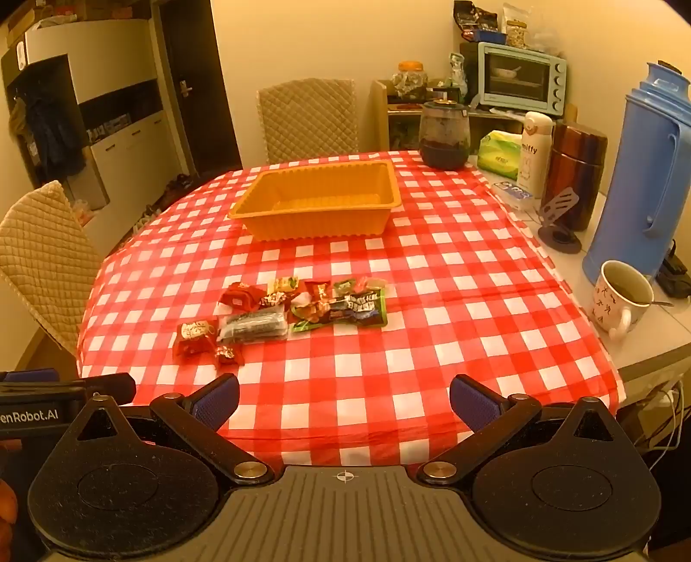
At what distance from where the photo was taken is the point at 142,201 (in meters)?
2.33

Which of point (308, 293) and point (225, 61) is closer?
point (308, 293)

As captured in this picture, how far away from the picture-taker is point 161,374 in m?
0.34

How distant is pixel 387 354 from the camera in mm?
343

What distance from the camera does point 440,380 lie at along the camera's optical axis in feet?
1.02

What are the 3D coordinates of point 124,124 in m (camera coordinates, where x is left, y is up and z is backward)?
(1.966, 1.554, -2.062)

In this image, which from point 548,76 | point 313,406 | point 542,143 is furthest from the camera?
point 548,76

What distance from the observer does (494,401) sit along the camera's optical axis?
0.10 metres

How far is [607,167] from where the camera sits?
74.7cm

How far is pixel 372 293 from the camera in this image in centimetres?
37.4

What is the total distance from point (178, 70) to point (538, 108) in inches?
126.84

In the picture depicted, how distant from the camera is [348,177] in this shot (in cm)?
61.3

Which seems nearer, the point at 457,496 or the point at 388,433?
the point at 457,496

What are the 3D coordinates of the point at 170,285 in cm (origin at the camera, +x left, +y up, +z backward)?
(28.7, 2.2, -47.8)

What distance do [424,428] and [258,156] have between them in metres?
1.65

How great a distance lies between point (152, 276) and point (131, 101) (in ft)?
9.47

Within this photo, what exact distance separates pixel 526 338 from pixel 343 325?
22.0 cm

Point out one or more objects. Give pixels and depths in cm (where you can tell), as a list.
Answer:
- mug (618, 298): 27.9 cm
- orange tray (320, 202)
- green-edged pouch (353, 309): 36.8 cm
- checked cloth (431, 302): 39.2 cm
- dark jar (444, 133): 64.4 cm
- clear-and-black packet (255, 324)
